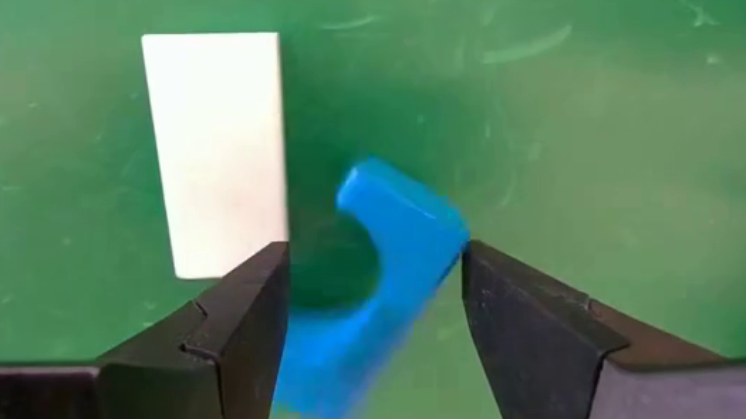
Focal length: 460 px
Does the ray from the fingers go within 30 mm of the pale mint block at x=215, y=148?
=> no
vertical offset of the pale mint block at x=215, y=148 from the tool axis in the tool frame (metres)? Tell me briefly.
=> Shift 0.025 m up.
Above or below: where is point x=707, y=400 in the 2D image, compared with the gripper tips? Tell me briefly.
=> In the 2D image, point x=707, y=400 is below the gripper tips.
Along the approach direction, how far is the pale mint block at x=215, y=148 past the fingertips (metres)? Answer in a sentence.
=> Ignoring sideways offset, the pale mint block at x=215, y=148 is ahead of the fingertips along the gripper's pointing direction by 0.012 m.
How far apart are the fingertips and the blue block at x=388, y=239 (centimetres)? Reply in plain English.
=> Straight-line range from the fingertips to the blue block at x=388, y=239: 0.6 cm.
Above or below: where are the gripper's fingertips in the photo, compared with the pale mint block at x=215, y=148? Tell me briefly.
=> The gripper's fingertips appear below the pale mint block at x=215, y=148 in the photo.
